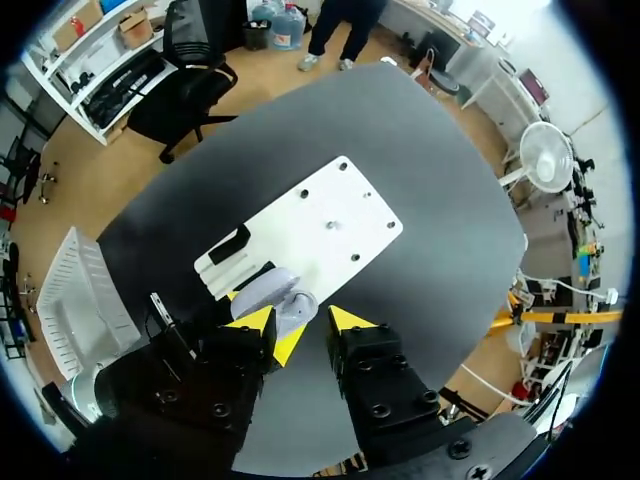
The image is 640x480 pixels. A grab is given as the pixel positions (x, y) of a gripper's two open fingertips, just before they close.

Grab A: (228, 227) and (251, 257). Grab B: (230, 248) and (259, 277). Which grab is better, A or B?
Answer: A

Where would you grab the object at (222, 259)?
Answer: [[224, 235], [242, 259]]

